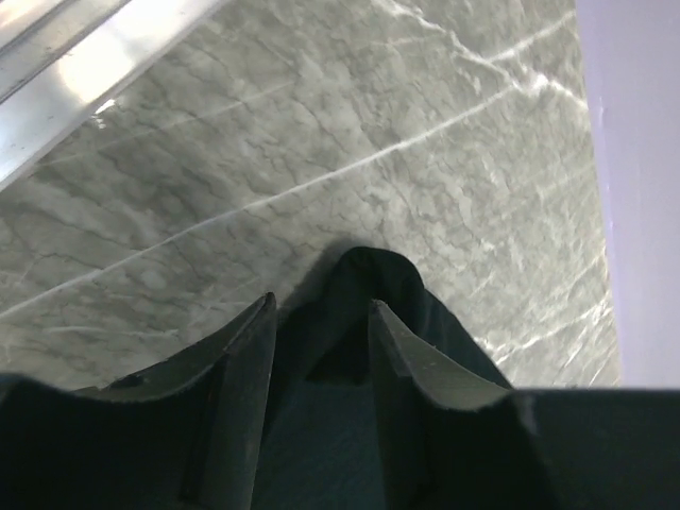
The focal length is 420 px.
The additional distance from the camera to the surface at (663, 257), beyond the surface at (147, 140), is 8.5 inches.
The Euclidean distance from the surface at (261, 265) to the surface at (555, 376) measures 14.9 inches.
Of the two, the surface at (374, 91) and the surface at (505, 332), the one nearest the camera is the surface at (374, 91).
